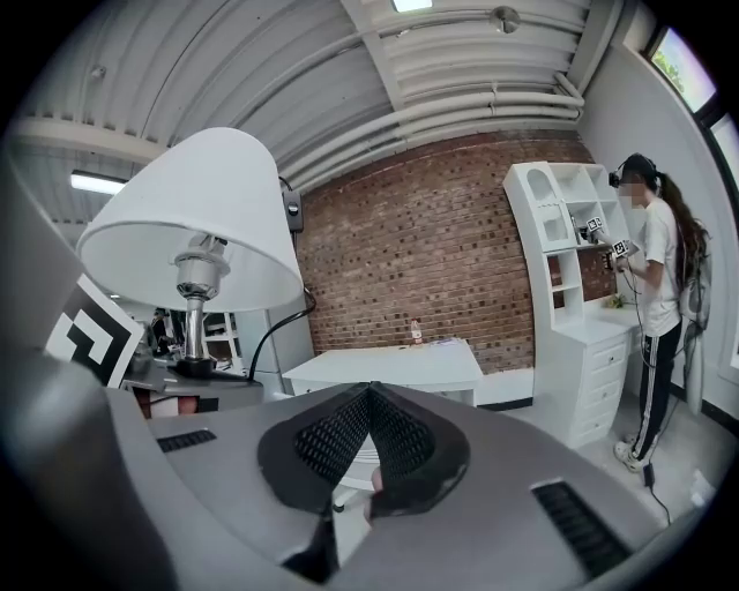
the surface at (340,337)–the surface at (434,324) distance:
0.9 m.
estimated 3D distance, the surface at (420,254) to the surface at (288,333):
1.4 m.
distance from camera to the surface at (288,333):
1.5 m.
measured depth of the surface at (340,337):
1.7 m.
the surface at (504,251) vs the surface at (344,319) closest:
The surface at (504,251).
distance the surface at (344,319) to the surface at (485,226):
1.5 m.
